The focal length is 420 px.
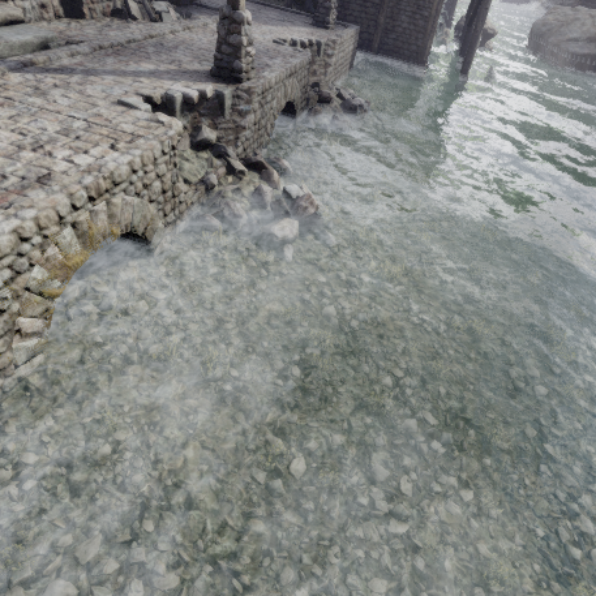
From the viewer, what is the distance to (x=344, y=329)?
694 cm

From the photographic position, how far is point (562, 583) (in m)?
4.37

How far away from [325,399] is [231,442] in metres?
1.46

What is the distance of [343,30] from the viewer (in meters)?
17.4

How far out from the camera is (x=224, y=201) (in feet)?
27.8

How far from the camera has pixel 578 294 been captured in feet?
30.4

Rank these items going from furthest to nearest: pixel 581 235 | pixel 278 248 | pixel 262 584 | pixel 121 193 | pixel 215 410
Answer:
pixel 581 235
pixel 278 248
pixel 121 193
pixel 215 410
pixel 262 584

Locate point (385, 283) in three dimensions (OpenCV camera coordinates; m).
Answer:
(1.73, -0.25, 8.15)

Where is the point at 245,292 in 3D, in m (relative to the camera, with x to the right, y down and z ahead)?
(-0.86, -0.06, 7.10)

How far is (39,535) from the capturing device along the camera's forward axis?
387 cm

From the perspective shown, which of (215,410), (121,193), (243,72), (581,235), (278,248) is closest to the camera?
(215,410)

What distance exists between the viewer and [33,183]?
17.7ft

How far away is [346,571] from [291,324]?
366 cm

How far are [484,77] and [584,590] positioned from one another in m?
27.6

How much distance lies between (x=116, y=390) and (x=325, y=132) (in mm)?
10826

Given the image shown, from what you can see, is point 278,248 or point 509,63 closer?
point 278,248

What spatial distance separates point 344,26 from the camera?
18653 millimetres

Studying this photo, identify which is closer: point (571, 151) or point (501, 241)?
point (501, 241)

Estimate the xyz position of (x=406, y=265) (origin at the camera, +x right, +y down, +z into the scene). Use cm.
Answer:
(231, -66, 882)

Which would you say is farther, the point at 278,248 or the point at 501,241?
the point at 501,241

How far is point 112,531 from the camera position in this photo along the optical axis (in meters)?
4.05

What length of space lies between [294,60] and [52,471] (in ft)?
37.9

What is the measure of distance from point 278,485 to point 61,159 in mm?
5105
